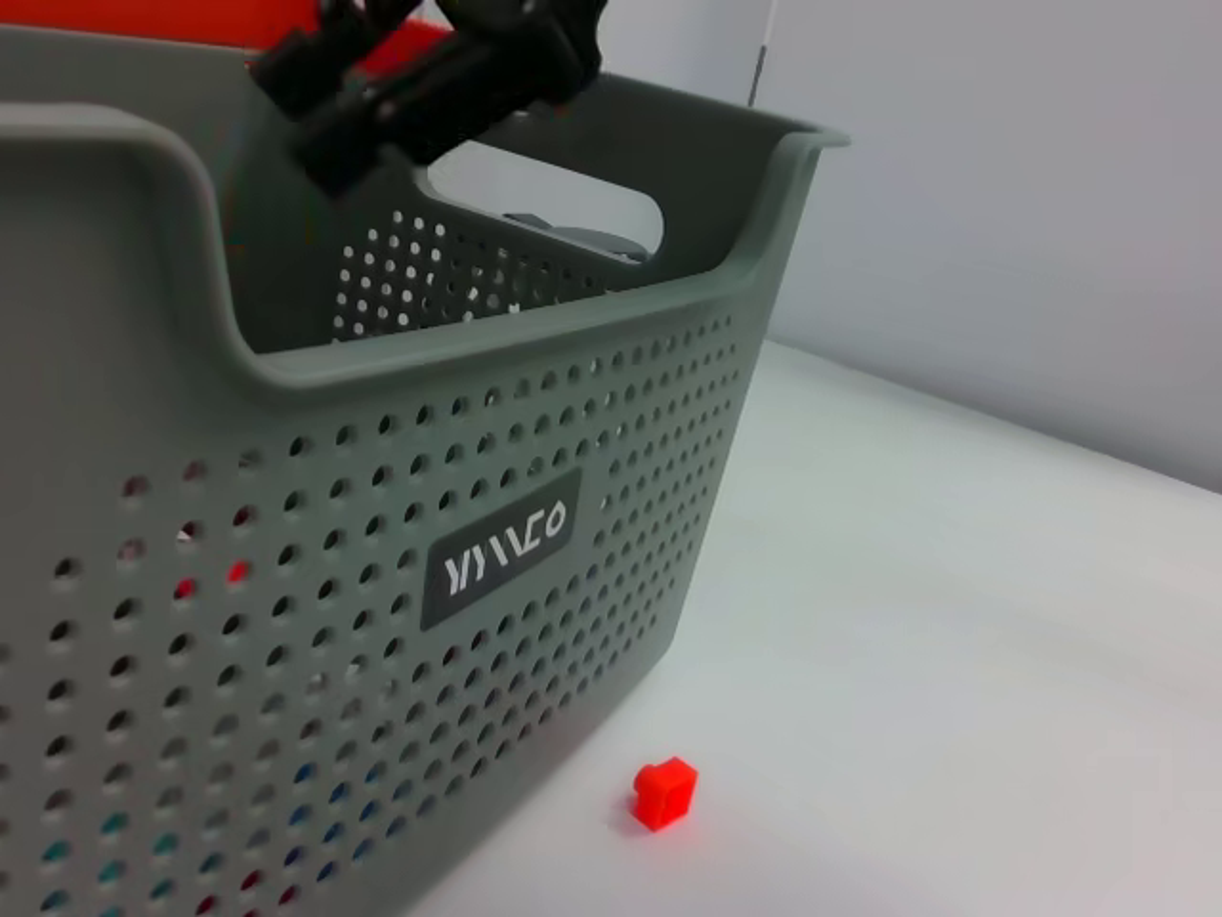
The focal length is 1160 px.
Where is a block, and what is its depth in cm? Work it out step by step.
Pixel: (665, 791)
Opposite edges: (665, 761), (665, 828)
Size in the image = 828 − 761 = 67 px
True size ≈ 1.9 cm
Depth = focal length × true size ÷ size in the image = 1160 × 1.9 ÷ 67 = 32.9 cm
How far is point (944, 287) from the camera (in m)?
0.853
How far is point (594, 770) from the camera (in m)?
0.362
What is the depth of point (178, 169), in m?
0.144
